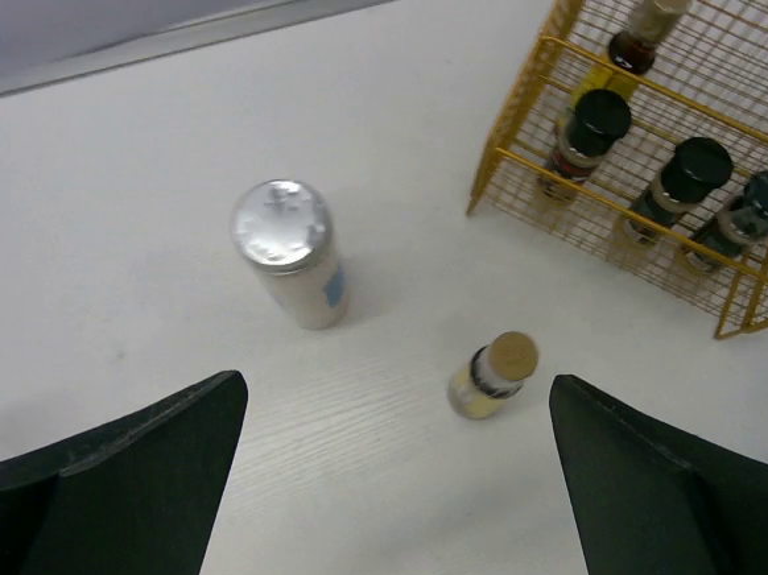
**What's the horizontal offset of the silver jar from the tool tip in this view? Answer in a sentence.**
The side offset from the fingertips to the silver jar works out to 0.08 m left.

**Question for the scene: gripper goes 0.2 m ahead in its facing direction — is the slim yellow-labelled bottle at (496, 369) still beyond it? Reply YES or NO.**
NO

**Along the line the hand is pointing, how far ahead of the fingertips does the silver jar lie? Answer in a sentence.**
The approach-axis offset between the TCP and the silver jar is 0.16 m.

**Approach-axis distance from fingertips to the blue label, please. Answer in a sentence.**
To be level with the blue label, the gripper must still advance 0.18 m.

